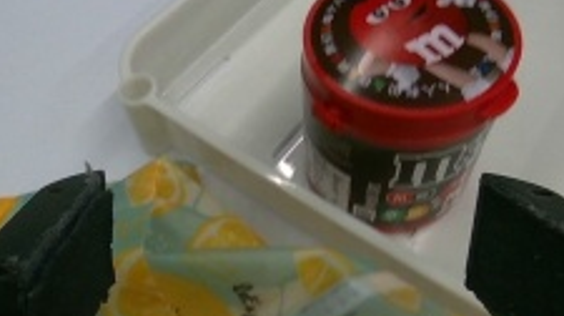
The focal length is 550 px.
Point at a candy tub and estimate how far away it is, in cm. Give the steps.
Position in the image: (407, 99)
Edge pixels: (304, 91), (509, 105)
Apparent size = √((509 − 304)² + (105 − 91)²) = 205 px
Real size ≈ 5.8 cm
Depth = focal length × real size ÷ apparent size = 550 × 5.8 ÷ 205 = 15.6 cm
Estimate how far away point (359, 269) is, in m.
0.148
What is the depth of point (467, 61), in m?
0.153
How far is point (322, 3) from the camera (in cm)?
17.4
